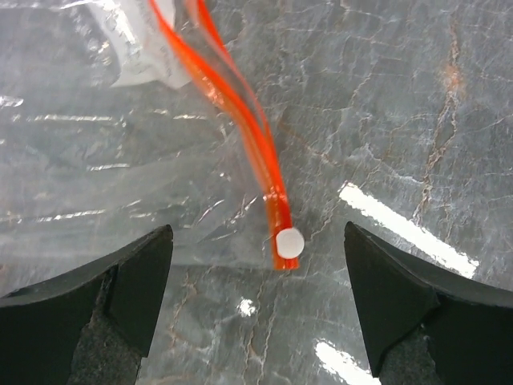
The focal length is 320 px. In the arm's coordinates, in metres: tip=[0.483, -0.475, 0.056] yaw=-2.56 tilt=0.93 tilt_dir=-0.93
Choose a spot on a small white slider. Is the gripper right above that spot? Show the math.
Small white slider: at (288, 241)
Going straight down, the gripper lands at: (263, 228)
Offset right in the picture: about 0.015 m
Offset up in the picture: about -0.005 m
Picture right, in the arm's axes = (cos(yaw), sin(yaw)) = (cos(-2.56), sin(-2.56)) = (-0.836, -0.549)
Picture up, in the arm's axes = (-sin(yaw), cos(yaw)) = (0.549, -0.836)
Move = offset right * picture right + offset up * picture up = 0.015 * (-0.836, -0.549) + (-0.005) * (0.549, -0.836) = (-0.015, -0.004) m
Goal = tip + move = (0.483, -0.475) + (-0.015, -0.004) = (0.468, -0.479) m
Length of the move = sqrt((-0.015)^2 + (-0.004)^2) = 0.016 m
Lined up (within 0.02 m)? 0.016 < 0.02, so yes
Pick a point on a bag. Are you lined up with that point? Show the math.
Bag: at (104, 168)
Going straight down, the gripper lands at: (263, 228)
Offset right in the picture: about -0.096 m
Offset up in the picture: about 0.037 m
Picture right, in the arm's axes = (cos(yaw), sin(yaw)) = (cos(-2.56), sin(-2.56)) = (-0.836, -0.549)
Picture up, in the arm's axes = (-sin(yaw), cos(yaw)) = (0.549, -0.836)
Move = offset right * picture right + offset up * picture up = -0.096 * (-0.836, -0.549) + 0.037 * (0.549, -0.836) = (0.101, 0.022) m
Goal = tip + move = (0.483, -0.475) + (0.101, 0.022) = (0.584, -0.453) m
Length of the move = sqrt(0.101^2 + 0.022^2) = 0.103 m
Lined up (within 0.02 m)? 0.103 >= 0.02, so no
